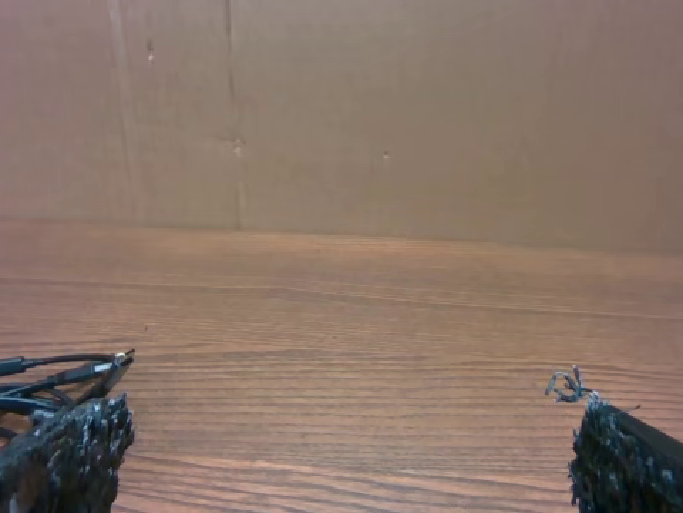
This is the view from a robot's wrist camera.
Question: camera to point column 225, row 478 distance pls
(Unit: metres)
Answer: 0.289 meters

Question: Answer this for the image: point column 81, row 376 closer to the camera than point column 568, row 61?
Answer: yes

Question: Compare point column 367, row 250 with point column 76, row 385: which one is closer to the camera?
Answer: point column 76, row 385

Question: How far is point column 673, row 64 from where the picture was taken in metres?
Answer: 0.518 meters

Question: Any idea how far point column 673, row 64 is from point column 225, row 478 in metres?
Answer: 0.626 meters

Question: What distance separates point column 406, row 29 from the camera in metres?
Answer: 0.525 meters

